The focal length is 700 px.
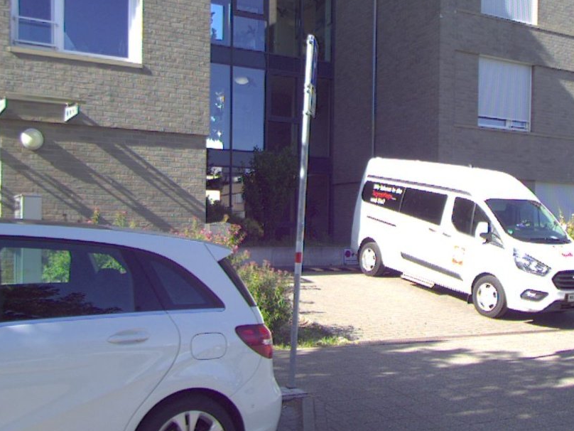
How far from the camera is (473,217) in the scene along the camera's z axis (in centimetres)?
1166

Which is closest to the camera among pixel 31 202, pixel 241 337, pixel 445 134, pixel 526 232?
pixel 241 337

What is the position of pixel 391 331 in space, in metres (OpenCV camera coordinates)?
(1.50, 1.58, 9.85)

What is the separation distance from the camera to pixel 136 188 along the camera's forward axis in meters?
12.1

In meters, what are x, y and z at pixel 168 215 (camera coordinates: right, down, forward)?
(-2.08, 0.02, 12.36)

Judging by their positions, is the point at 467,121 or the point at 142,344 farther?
the point at 467,121

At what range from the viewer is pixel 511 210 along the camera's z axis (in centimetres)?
1330

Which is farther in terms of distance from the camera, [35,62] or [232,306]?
[35,62]

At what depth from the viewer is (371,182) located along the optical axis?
47.1 feet

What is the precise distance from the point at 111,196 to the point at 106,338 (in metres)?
8.48

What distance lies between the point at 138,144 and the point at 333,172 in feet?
34.6

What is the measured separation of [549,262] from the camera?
11.0 meters

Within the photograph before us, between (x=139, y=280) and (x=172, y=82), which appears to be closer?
(x=139, y=280)

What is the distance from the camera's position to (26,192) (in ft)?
33.8

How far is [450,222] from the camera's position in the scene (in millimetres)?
12439

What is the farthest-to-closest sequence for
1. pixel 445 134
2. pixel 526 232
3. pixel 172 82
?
pixel 445 134 > pixel 172 82 > pixel 526 232

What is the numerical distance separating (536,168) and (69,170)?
1319 centimetres

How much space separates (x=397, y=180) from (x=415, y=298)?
2.65 meters

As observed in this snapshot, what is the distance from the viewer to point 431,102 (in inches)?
702

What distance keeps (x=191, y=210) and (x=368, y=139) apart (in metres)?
8.67

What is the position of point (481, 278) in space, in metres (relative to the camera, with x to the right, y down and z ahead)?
(3.27, 1.01, 11.58)

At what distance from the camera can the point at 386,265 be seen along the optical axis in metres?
15.4

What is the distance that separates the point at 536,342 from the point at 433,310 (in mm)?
2256
